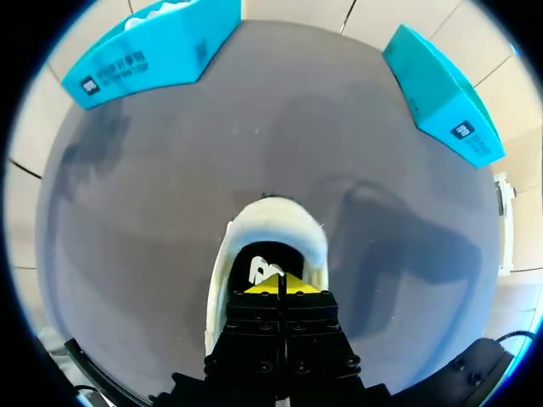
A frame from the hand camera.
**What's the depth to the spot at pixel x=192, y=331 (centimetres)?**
Roughly 15.2 cm.

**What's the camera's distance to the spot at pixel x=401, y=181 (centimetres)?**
Roughly 22.2 cm.

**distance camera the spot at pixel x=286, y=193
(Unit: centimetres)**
Roughly 19.5 cm.

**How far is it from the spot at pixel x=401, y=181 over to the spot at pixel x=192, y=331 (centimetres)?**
Roughly 34.5 cm.

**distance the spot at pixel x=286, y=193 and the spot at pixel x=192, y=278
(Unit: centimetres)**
Roughly 14.0 cm.

